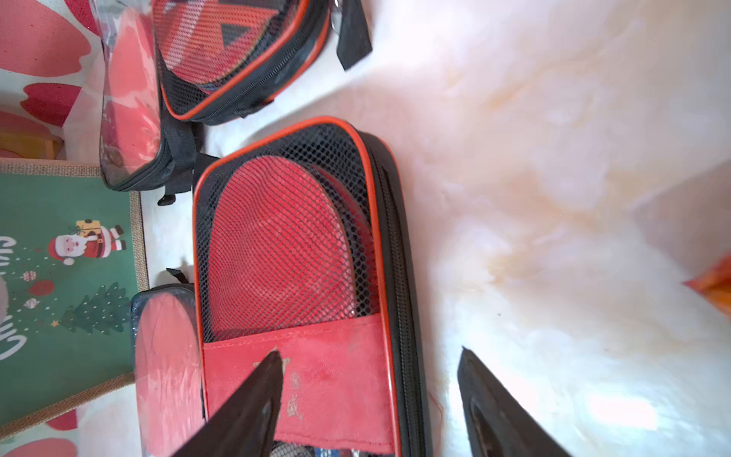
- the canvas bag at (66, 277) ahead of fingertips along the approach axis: 16.3 centimeters
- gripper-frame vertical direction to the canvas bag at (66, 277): Down
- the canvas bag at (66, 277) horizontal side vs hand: Left
